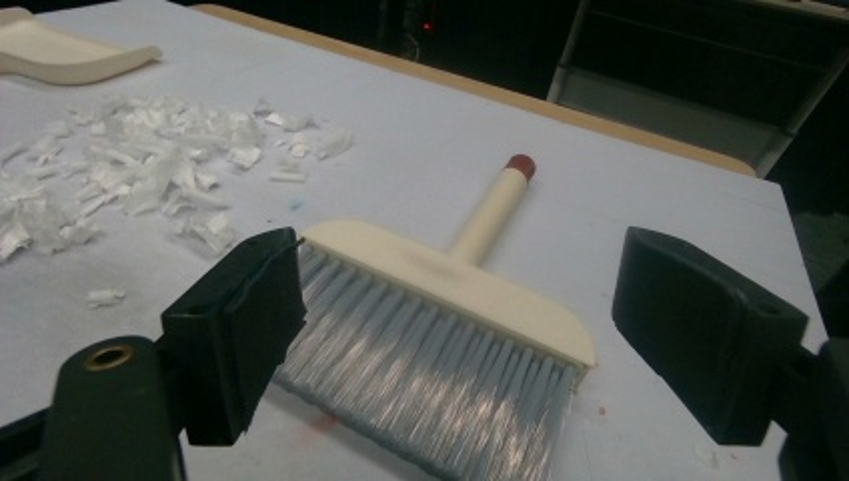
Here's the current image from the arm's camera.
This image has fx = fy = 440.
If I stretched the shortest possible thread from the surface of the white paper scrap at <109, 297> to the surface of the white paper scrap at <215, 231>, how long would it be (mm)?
48
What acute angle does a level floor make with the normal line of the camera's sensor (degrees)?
40
